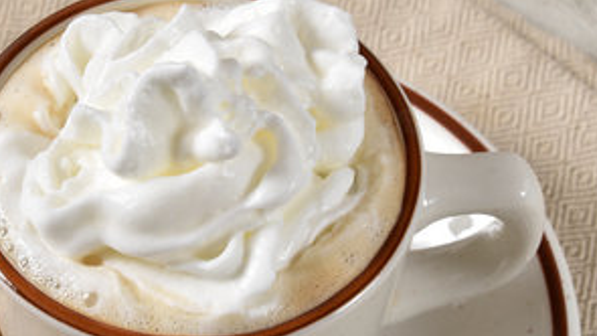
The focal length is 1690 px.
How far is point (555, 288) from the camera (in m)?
0.350
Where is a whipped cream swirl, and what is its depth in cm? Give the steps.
Position in the image: (191, 148)
Endpoints: (13, 213), (361, 84)
Apparent size = sqrt((361 - 13)^2 + (213 - 84)^2) = 371 px
Physical size: about 6.2 cm
Depth = focal length * physical size / apparent size = 1690 * 6.2 / 371 = 28.2 cm
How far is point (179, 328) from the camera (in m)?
0.282
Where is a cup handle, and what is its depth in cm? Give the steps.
Position in the image: (482, 247)
Endpoints: (393, 322), (519, 156)
Apparent size = sqrt((519 - 393)^2 + (322 - 156)^2) = 208 px
Physical size: about 3.8 cm
Depth = focal length * physical size / apparent size = 1690 * 3.8 / 208 = 30.9 cm
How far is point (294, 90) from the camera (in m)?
0.289
